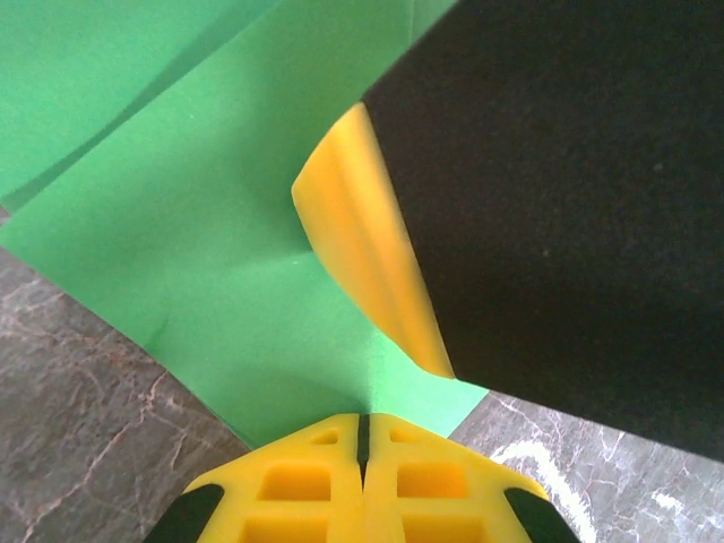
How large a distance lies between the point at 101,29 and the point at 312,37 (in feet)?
0.112

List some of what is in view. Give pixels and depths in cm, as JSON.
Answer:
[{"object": "paper", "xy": [192, 238], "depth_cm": 7.5}]

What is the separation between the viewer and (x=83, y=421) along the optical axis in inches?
2.87

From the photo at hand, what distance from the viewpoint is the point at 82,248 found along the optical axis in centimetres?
6.9

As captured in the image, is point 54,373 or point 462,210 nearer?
point 462,210

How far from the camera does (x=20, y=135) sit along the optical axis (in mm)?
65

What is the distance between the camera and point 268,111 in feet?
0.257

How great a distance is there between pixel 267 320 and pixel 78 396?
0.033 metres

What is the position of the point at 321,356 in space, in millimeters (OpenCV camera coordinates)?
(-7, 17, 88)

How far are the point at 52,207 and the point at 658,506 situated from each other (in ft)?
0.609

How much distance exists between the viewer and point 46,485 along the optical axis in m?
0.072

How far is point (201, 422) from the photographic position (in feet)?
0.266

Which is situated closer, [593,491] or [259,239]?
[259,239]

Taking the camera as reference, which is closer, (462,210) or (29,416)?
(462,210)

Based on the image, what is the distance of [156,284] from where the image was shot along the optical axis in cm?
7.4

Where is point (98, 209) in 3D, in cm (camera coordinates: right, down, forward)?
(-4.0, -1.0, 6.9)

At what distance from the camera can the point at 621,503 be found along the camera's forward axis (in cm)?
13.6

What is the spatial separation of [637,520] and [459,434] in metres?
0.083
